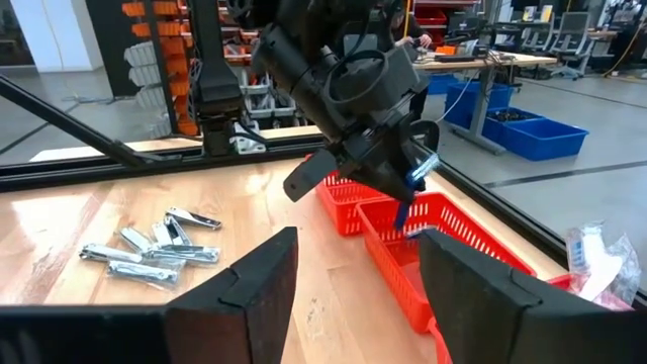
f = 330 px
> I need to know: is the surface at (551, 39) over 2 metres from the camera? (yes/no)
yes
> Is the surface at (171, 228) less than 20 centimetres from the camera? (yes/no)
no
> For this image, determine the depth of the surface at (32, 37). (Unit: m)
3.942 metres
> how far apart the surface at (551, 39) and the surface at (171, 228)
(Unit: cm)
613.6 centimetres
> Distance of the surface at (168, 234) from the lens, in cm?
39.3 centimetres
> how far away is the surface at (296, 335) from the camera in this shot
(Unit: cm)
28.7 centimetres
